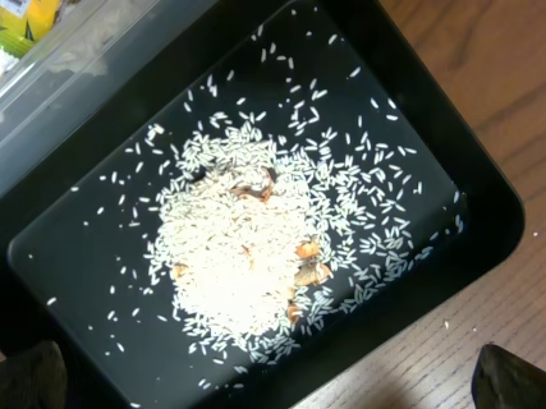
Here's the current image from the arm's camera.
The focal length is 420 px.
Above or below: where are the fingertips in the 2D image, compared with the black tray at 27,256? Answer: below
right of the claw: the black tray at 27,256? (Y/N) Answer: N
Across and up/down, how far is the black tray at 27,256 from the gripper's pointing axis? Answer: 15 centimeters left, then 5 centimeters down
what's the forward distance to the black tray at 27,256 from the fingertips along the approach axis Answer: 16 centimeters
